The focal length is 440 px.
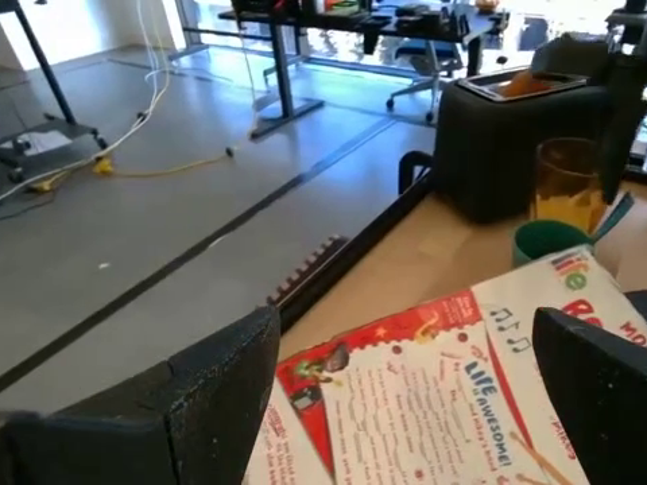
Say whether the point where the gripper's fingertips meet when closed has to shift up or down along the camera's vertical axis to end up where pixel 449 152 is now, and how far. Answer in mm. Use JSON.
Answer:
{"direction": "up", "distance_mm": 147}

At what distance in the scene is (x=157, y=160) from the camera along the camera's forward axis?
2886 millimetres

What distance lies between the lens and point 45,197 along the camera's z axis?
2.630 meters

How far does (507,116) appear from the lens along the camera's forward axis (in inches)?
20.28

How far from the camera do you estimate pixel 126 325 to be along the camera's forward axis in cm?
174.3

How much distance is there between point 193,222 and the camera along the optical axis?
7.480 feet

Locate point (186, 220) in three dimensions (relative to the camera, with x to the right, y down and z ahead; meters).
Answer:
(-0.694, -0.114, 2.308)

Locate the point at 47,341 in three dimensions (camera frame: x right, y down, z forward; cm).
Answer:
(-102.5, 37.1, 171.6)

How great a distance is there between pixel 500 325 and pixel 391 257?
0.249m

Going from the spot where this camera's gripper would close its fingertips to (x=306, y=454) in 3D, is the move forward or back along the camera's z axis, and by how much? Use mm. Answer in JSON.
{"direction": "forward", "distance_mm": 198}

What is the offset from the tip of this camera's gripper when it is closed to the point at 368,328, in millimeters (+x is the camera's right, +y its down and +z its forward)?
(18, 52, 258)

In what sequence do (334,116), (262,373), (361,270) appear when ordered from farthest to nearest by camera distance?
(334,116)
(361,270)
(262,373)

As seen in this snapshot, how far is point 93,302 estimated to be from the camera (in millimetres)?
1871

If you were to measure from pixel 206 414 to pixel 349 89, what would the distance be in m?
3.830

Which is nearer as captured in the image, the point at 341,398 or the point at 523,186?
the point at 341,398

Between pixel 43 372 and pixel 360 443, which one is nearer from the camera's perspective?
pixel 360 443

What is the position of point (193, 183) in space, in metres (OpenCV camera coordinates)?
(-0.745, -0.339, 2.606)

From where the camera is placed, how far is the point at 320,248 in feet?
6.620

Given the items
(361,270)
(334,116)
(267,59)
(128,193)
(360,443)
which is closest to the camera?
(360,443)

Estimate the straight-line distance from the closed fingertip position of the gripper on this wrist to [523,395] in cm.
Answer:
24.9

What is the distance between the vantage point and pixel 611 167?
0.283 metres

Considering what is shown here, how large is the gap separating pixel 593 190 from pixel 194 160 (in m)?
2.694

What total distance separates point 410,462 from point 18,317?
6.606ft

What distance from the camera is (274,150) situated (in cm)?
286.7

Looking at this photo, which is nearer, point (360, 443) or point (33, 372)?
point (360, 443)

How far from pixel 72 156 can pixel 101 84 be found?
159.9 centimetres

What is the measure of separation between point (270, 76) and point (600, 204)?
370.4 cm
